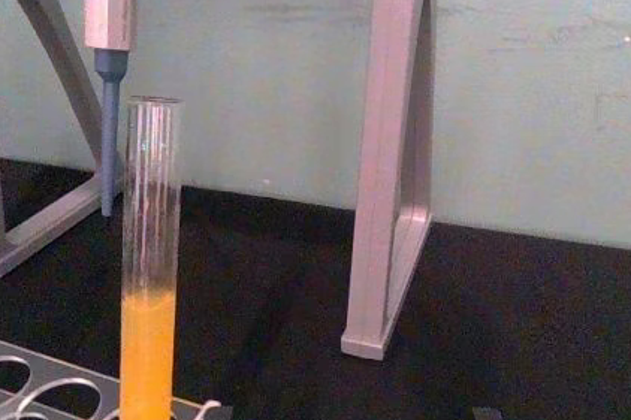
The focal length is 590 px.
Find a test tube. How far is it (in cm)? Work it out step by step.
Location: (151, 190)
Endpoints: (123, 281), (175, 283)
Size in the image = sqrt((175 - 123)**2 + (283 - 281)**2) = 52 px
Actual size ~ 1.8 cm
Depth = focal length * actual size / size in the image = 590 * 1.8 / 52 = 20.4 cm
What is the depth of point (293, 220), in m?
0.484
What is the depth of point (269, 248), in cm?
44.8
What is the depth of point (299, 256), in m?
0.439
